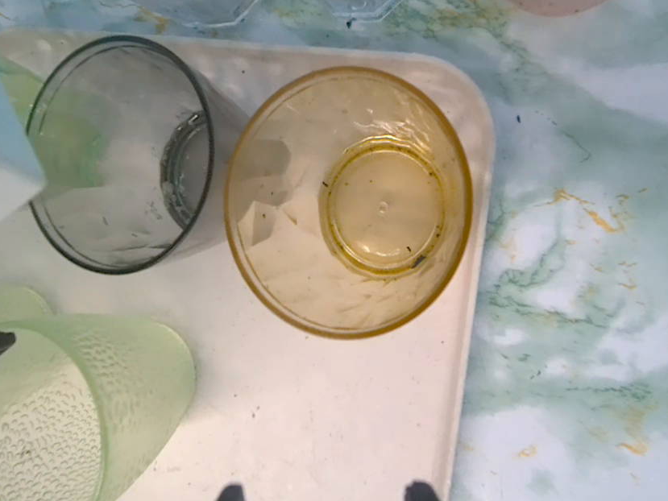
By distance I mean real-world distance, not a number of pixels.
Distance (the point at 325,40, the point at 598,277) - 0.15 metres
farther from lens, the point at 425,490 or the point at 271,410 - the point at 271,410
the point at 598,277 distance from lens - 0.21 metres
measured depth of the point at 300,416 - 0.24 metres
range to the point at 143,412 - 0.20 metres
